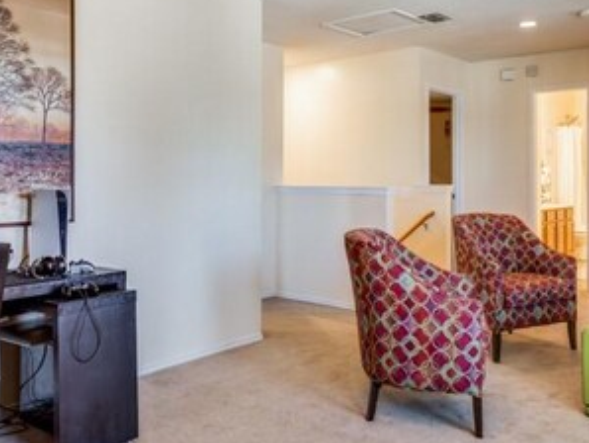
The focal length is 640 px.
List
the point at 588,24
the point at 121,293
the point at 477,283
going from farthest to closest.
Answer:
1. the point at 588,24
2. the point at 477,283
3. the point at 121,293

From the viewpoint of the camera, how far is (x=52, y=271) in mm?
3126

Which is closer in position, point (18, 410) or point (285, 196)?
point (18, 410)

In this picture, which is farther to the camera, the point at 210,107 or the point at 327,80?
the point at 327,80

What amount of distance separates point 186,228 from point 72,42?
1.35 metres

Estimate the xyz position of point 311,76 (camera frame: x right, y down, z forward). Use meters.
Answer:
(0.19, -1.60, 6.87)

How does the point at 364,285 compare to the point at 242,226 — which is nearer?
the point at 364,285

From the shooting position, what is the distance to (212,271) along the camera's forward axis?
442cm

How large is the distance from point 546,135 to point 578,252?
1.60 meters

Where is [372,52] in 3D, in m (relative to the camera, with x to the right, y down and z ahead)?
(0.79, -1.70, 6.21)

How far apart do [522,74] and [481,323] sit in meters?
4.28

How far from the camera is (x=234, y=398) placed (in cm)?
360

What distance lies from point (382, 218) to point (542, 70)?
2573 mm

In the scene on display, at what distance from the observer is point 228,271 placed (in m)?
4.53

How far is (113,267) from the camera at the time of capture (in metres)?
3.86

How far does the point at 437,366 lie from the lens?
3025mm

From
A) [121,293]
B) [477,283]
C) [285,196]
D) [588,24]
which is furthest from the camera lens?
[285,196]

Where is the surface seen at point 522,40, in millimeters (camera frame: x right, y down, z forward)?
(2143, -1695, 5699)

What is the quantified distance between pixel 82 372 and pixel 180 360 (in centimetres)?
136

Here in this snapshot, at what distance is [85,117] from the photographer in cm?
364

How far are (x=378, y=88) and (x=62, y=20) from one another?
353 centimetres

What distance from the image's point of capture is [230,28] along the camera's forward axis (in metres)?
4.34

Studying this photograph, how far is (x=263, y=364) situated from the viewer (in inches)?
164
